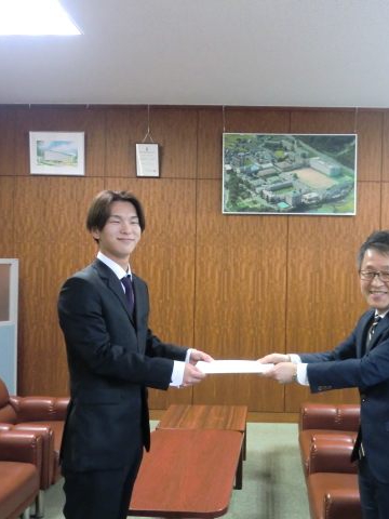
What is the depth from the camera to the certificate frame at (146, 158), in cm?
503.2
